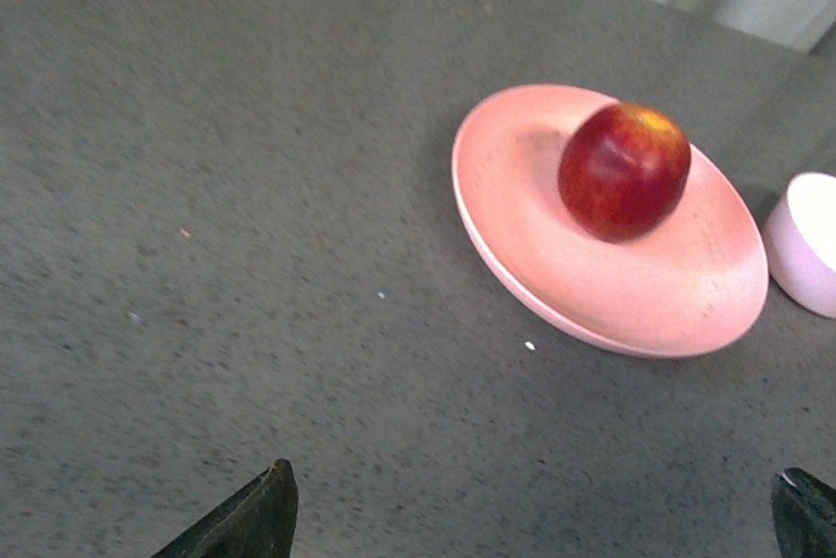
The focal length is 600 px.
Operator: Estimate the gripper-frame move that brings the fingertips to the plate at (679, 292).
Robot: 126 millimetres to the right, 86 millimetres down, 283 millimetres forward
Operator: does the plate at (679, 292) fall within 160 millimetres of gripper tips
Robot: no
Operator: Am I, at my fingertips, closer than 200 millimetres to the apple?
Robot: no
